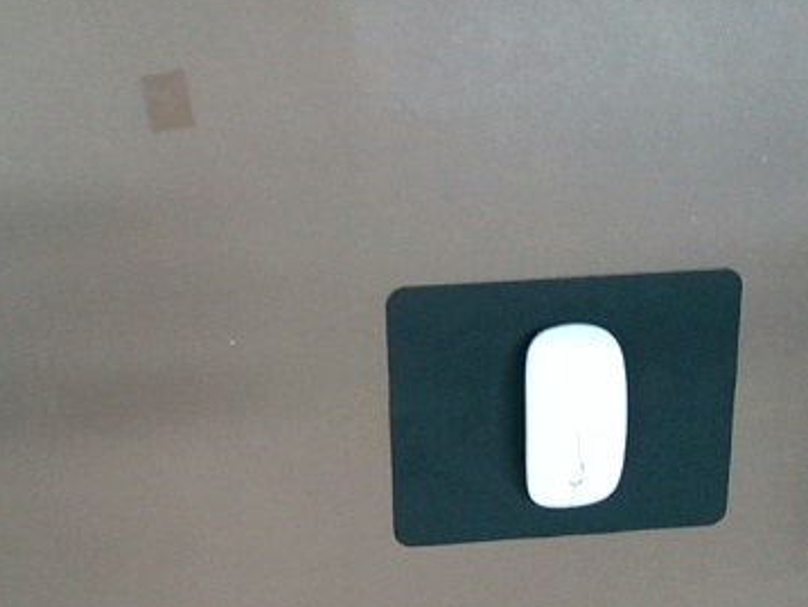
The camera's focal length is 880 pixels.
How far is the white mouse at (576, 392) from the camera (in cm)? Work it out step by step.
Actual size ~ 11.0 cm
Edge pixels: (576, 323), (576, 506)
Size in pixels = 506 - 323 = 183 px
Distance = focal length * actual size / size in pixels = 880 * 11.0 / 183 = 52.9 cm
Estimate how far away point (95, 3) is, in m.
0.451
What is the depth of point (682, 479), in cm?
53.3
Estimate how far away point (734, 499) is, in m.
0.538
